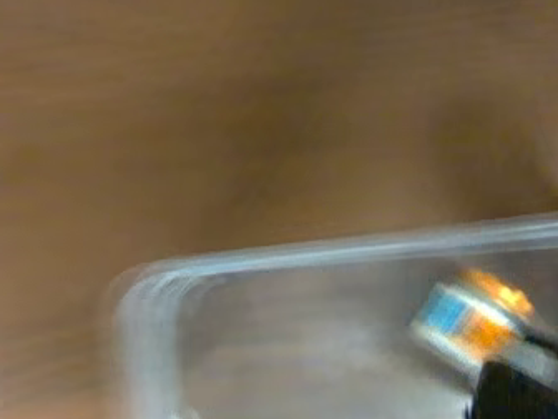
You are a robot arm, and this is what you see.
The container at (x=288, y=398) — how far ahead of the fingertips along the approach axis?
6.3 inches.
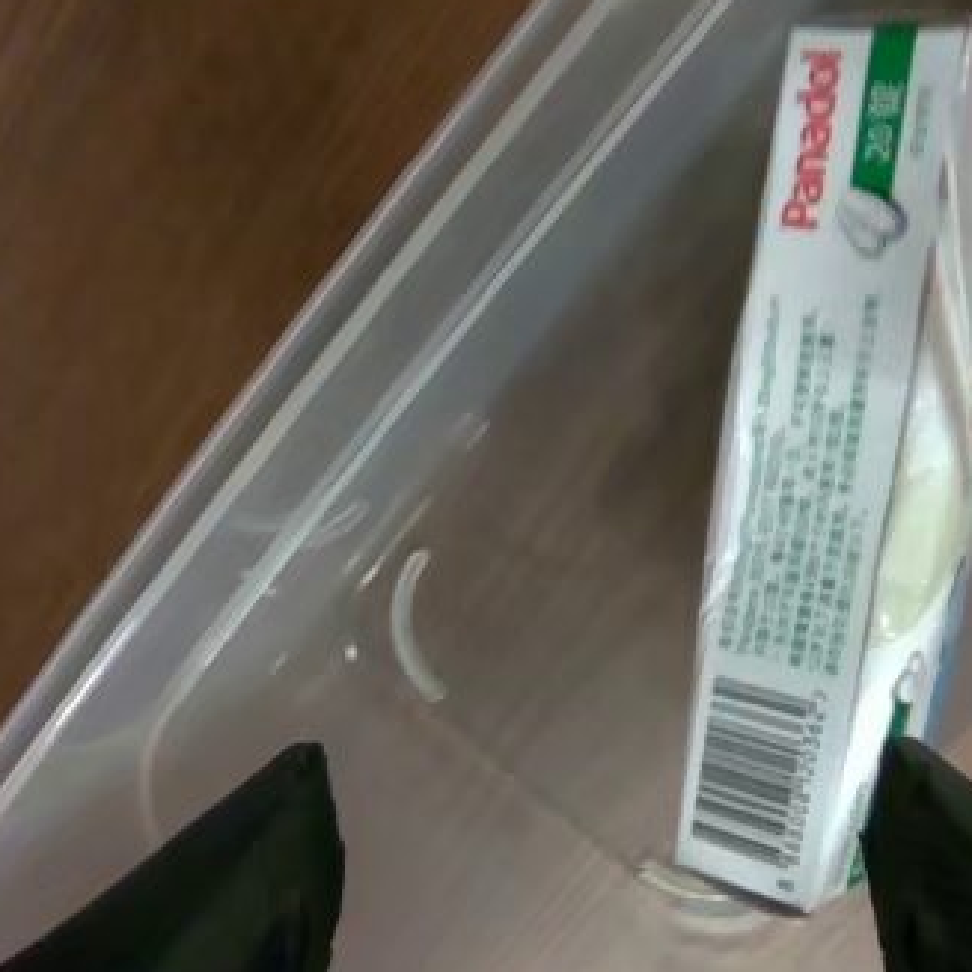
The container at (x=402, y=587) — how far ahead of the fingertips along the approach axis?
3.8 inches.
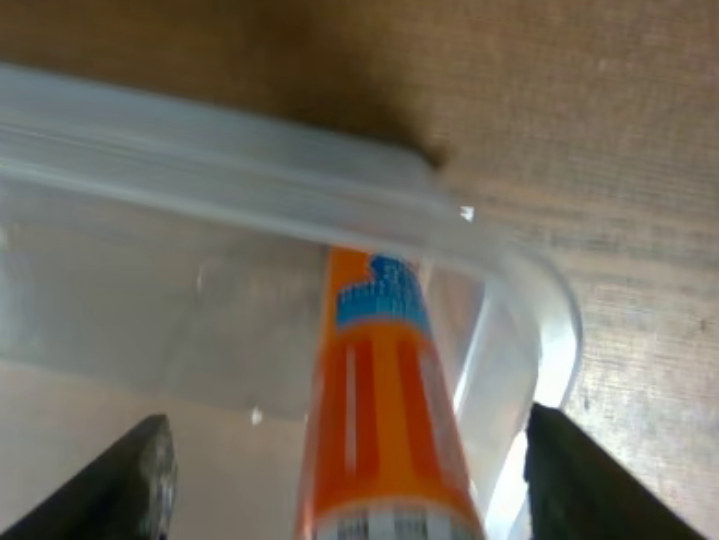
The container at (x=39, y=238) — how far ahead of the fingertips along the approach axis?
4.6 inches.
